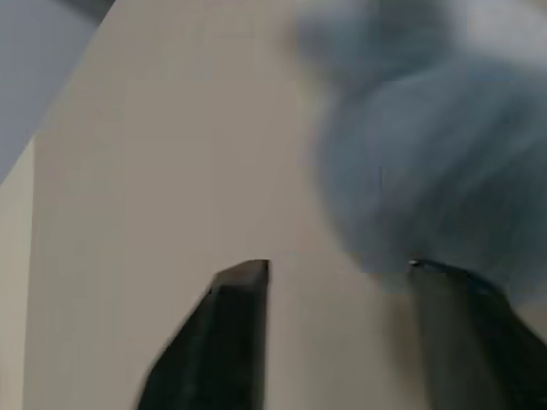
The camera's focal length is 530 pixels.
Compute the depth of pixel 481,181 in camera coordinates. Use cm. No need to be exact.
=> 10 cm
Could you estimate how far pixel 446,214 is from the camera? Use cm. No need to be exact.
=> 11 cm
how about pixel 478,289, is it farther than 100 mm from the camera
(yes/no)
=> No
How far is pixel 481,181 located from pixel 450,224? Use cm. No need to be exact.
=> 1 cm
